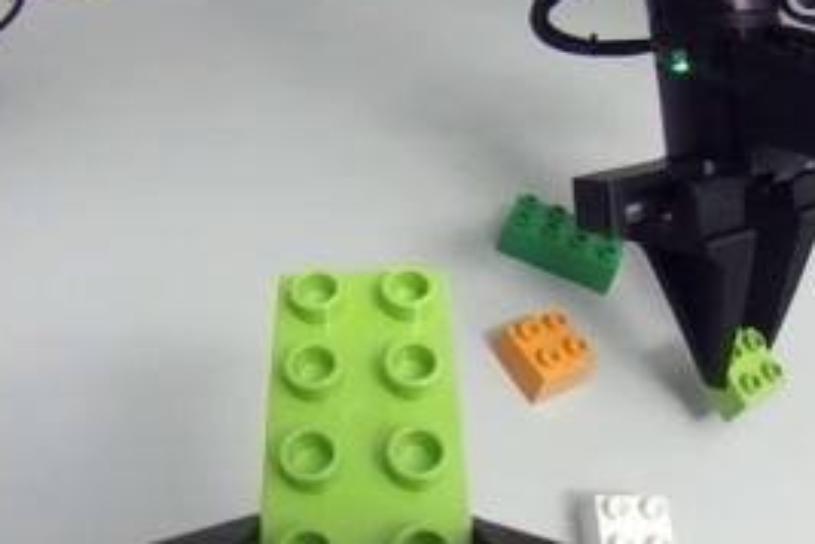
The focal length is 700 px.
The width of the small orange brick at column 541, row 349 is four centimetres.
The long green brick at column 758, row 380 sits twenty-eight centimetres from the camera.
Seen from the camera, the small orange brick at column 541, row 349 lies at a depth of twenty-nine centimetres.
The real-world distance between the small orange brick at column 541, row 349 and the long green brick at column 758, row 380 is approximately ten centimetres.
